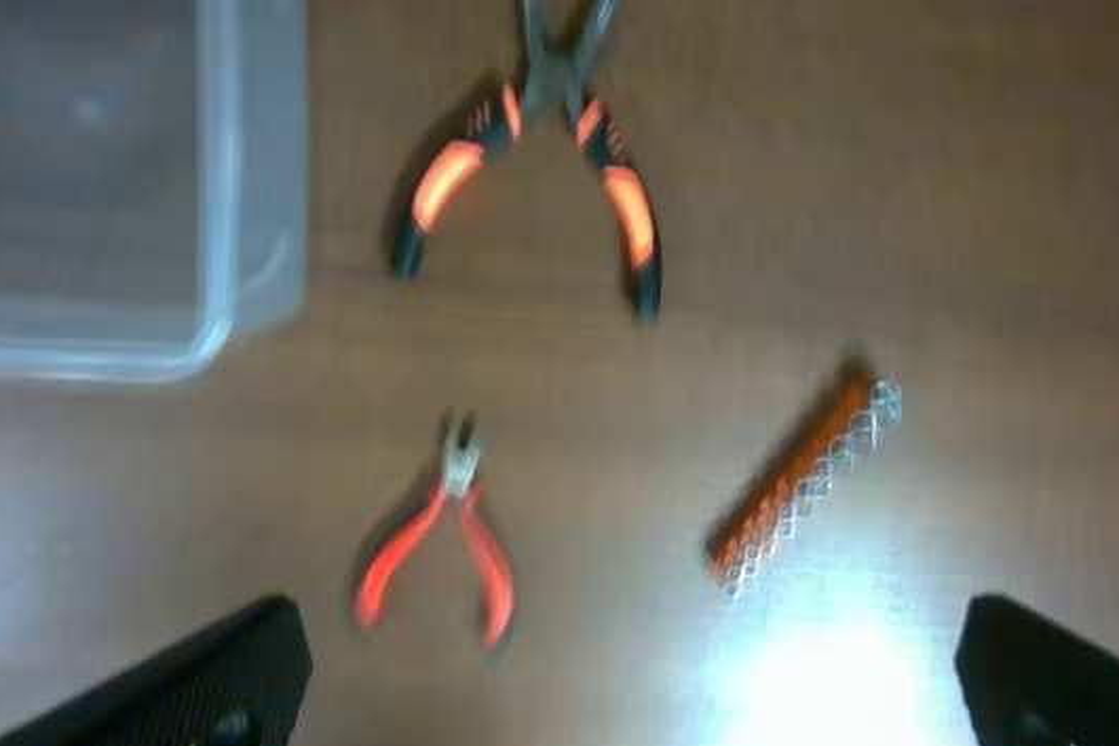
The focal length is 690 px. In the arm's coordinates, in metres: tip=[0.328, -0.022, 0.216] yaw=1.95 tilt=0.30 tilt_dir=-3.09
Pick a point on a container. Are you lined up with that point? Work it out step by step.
Container: at (131, 98)
Where the gripper would land: (577, 385)
Offset right in the picture ≈ -0.187 m
Offset up in the picture ≈ 0.123 m
Picture right, in the arm's axes = (cos(yaw), sin(yaw)) = (cos(1.95), sin(1.95)) = (-0.370, 0.929)
Picture up, in the arm's axes = (-sin(yaw), cos(yaw)) = (-0.929, -0.370)
Move = offset right * picture right + offset up * picture up = -0.187 * (-0.370, 0.929) + 0.123 * (-0.929, -0.370) = (-0.045, -0.219) m
Target = tip + move = (0.328, -0.022) + (-0.045, -0.219) = (0.283, -0.241) m
Distance to move = sqrt((-0.045)^2 + (-0.219)^2) = 0.224 m
Lined up (within 0.02 m)? 0.224 >= 0.02, so no
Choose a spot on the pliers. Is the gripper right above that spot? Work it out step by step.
Pliers: at (558, 64)
Where the gripper would land: (577, 385)
Offset right in the picture ≈ -0.009 m
Offset up in the picture ≈ 0.140 m
Picture right, in the arm's axes = (cos(yaw), sin(yaw)) = (cos(1.95), sin(1.95)) = (-0.370, 0.929)
Picture up, in the arm's axes = (-sin(yaw), cos(yaw)) = (-0.929, -0.370)
Move = offset right * picture right + offset up * picture up = -0.009 * (-0.370, 0.929) + 0.140 * (-0.929, -0.370) = (-0.127, -0.060) m
Target = tip + move = (0.328, -0.022) + (-0.127, -0.060) = (0.201, -0.082) m
Distance to move = sqrt((-0.127)^2 + (-0.060)^2) = 0.140 m
Lined up (within 0.02 m)? 0.140 >= 0.02, so no
